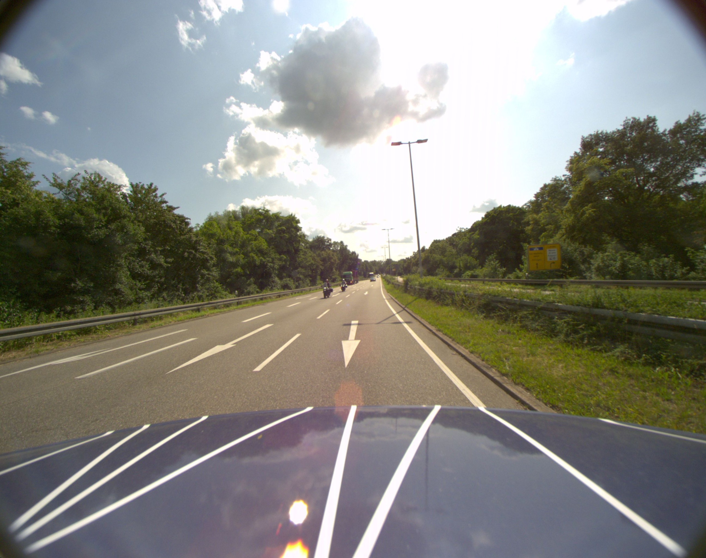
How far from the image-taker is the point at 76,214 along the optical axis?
10860 mm

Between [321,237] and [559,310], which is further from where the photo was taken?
[321,237]

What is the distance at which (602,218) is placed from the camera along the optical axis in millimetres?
22291

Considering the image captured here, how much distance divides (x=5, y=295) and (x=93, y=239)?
127 inches

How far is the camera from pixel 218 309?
1632 cm

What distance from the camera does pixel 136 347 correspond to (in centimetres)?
756

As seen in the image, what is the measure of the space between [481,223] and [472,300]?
61.0 meters

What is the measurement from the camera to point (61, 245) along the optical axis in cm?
1004

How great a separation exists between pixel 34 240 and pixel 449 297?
16.5 metres

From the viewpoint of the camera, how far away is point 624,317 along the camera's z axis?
377 centimetres

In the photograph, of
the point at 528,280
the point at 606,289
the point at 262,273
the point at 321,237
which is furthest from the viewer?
the point at 321,237

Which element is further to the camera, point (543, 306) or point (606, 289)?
point (606, 289)

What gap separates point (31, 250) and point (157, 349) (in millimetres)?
8125

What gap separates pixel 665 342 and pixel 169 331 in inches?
538

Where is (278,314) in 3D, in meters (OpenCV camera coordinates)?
(-4.14, 1.76, 13.49)

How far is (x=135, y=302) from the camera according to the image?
13724 mm

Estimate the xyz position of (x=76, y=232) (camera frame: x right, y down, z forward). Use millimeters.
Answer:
(-11881, -2084, 10588)

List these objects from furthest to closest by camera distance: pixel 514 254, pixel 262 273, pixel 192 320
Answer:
1. pixel 514 254
2. pixel 262 273
3. pixel 192 320

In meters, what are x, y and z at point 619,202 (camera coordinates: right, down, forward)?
(30.45, -9.15, 28.50)

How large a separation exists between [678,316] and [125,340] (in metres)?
14.1

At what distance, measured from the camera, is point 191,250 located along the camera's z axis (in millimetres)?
17938

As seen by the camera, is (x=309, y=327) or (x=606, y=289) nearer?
(x=309, y=327)

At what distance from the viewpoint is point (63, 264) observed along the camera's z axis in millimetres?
10517
